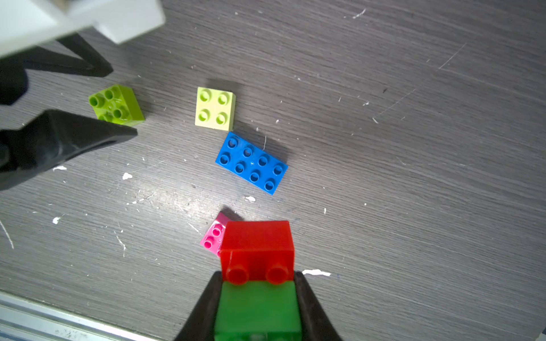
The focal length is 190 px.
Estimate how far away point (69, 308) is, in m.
0.251
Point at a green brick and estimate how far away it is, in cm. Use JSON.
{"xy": [256, 307], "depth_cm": 7.2}
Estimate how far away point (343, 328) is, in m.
0.236
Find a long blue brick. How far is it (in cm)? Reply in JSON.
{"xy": [251, 164], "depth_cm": 18.0}
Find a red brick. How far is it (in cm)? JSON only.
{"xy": [256, 245], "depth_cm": 7.8}
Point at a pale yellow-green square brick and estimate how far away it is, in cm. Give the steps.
Pixel: (215, 108)
Opposite edges: (196, 106), (234, 112)
Size in the image = sqrt((234 - 196)^2 + (112 - 106)^2) = 38 px
True size ≈ 3.5 cm
Depth = focal length * true size / size in the image = 190 * 3.5 / 38 = 17.5 cm
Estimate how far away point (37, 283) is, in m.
0.246
